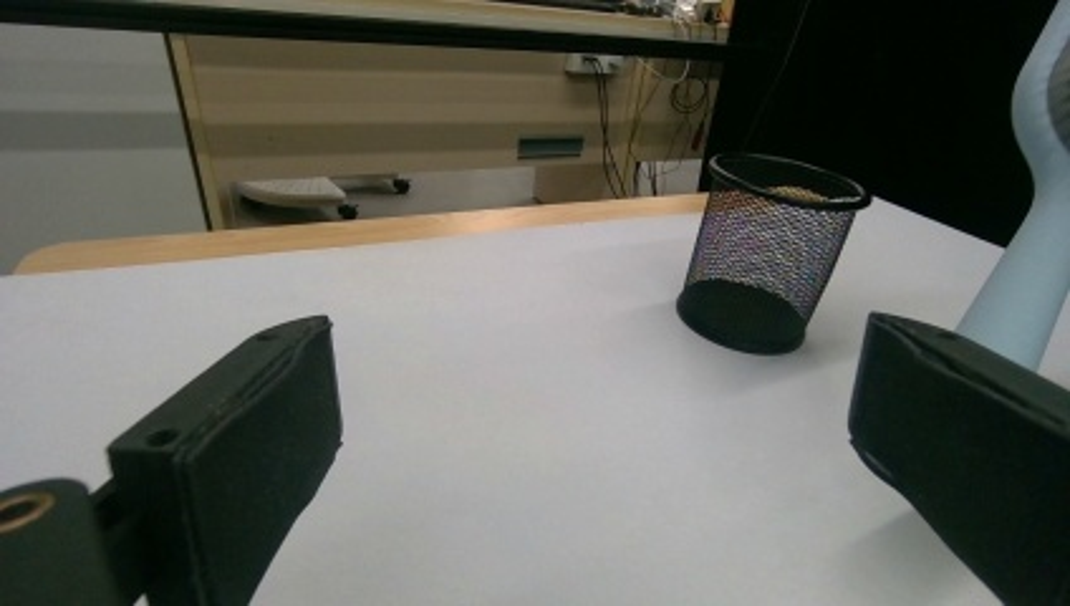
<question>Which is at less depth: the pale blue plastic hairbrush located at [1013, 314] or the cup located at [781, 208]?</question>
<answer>Should be the pale blue plastic hairbrush.</answer>
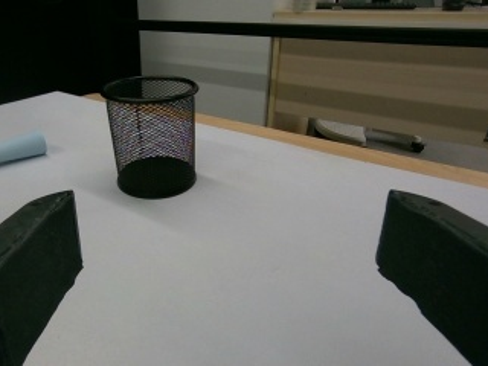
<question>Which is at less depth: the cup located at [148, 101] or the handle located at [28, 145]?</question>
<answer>Should be the cup.</answer>
